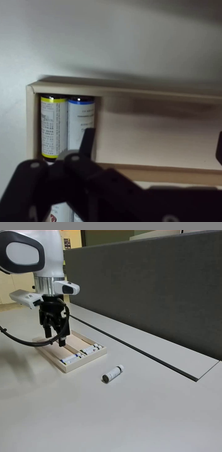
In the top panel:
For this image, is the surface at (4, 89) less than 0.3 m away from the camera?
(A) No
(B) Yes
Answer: (B)
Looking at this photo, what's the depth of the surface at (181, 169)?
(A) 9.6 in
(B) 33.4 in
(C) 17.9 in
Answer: (A)
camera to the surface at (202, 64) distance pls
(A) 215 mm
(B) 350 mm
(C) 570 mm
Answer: (A)
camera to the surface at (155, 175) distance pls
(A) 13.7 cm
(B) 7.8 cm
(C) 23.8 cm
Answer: (C)
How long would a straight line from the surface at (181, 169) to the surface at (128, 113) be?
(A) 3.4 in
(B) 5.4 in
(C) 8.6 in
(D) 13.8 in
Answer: (A)
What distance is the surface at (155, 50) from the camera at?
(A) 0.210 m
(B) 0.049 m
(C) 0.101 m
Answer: (A)
